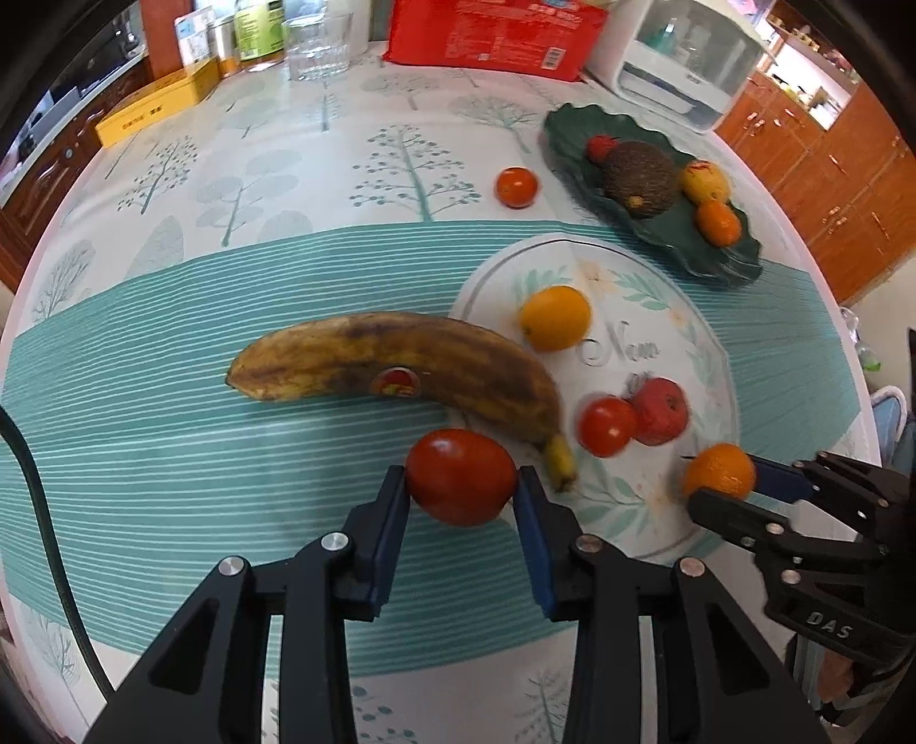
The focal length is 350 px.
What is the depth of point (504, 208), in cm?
20.7
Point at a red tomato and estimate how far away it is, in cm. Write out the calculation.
Location: (461, 476)
Endpoints: (414, 445), (504, 507)
Size in the image = sqrt((504 - 414)^2 + (507 - 445)^2) = 109 px
True size ≈ 3.5 cm
Distance from the camera = focal length * true size / size in the image = 350 * 3.5 / 109 = 11.2 cm
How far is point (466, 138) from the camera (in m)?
0.235
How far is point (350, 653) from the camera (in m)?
0.112
